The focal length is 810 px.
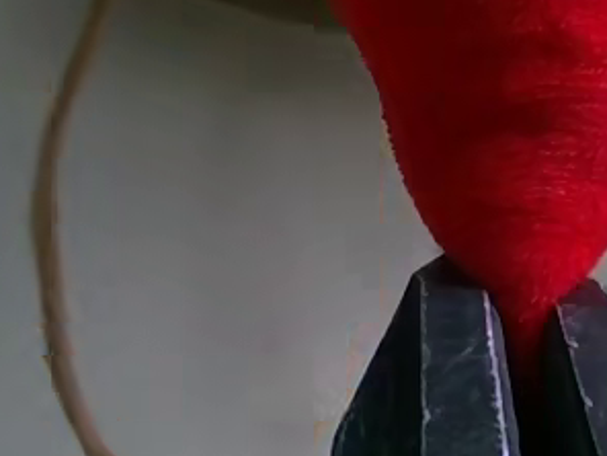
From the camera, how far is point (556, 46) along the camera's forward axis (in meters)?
0.08

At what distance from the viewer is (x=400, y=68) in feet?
0.30

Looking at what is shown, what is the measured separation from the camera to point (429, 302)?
0.259ft

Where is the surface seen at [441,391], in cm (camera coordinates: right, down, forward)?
(1.1, 1.3, 6.7)

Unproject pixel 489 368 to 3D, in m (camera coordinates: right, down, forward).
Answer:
(0.016, 0.012, 0.069)

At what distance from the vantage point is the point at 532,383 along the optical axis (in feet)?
0.25

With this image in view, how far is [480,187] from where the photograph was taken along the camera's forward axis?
82 mm

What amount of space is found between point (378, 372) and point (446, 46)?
37 mm

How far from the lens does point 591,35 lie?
0.08 meters

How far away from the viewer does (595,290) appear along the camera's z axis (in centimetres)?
8.0

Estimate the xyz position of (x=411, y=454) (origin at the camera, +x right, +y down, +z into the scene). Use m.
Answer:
(0.008, 0.017, 0.062)

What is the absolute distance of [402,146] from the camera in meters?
0.09

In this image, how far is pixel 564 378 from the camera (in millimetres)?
69
